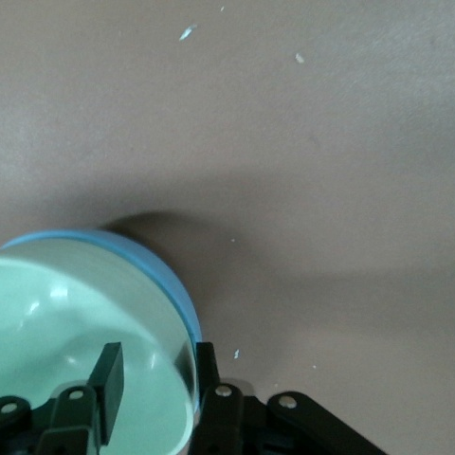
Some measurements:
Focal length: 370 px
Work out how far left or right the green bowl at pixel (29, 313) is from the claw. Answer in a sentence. The TCP must translate sideways to align with the green bowl at pixel (29, 313), by 0.073 m left.
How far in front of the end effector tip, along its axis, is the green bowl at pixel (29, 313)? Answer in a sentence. Counting only the direction the gripper points, the green bowl at pixel (29, 313) is ahead of the jaw tips by 0.040 m.
